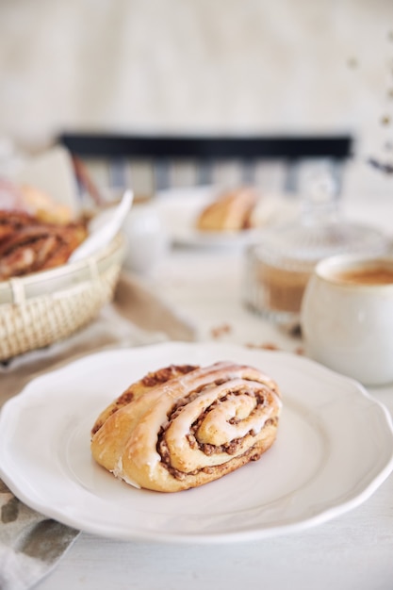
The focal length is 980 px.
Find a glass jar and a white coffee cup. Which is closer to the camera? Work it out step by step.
Glass jar: pixel (302, 254), depth ≈ 99.8 cm
White coffee cup: pixel (144, 238), depth ≈ 116.9 cm
Comparison: 99.8 < 116.9
Closer to the camera: glass jar
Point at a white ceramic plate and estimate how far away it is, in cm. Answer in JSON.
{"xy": [192, 205], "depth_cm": 146.9}
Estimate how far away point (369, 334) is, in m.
0.853
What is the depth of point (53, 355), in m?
0.962
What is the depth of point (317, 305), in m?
0.880
